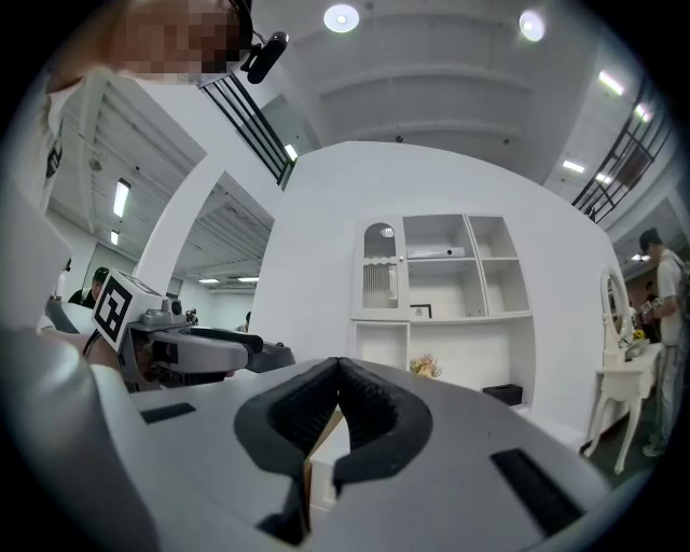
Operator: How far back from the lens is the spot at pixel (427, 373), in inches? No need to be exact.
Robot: 28
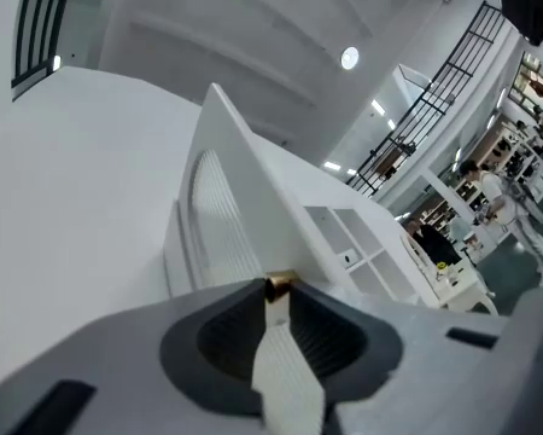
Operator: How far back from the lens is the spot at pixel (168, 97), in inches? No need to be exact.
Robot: 53
